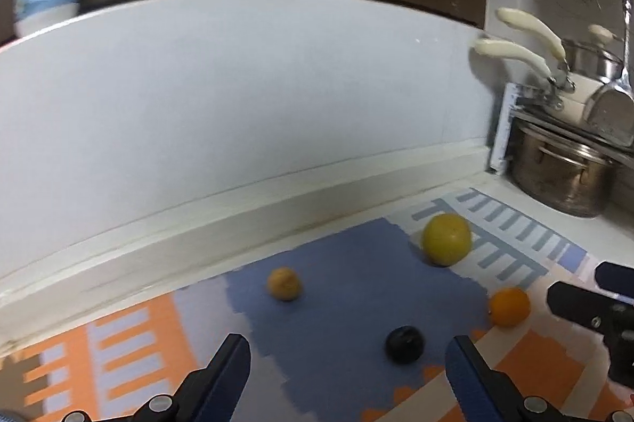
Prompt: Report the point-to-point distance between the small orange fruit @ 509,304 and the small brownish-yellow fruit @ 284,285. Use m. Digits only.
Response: 0.180

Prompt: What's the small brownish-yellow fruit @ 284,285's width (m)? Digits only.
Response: 0.026

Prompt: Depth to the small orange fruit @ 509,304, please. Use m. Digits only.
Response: 0.237

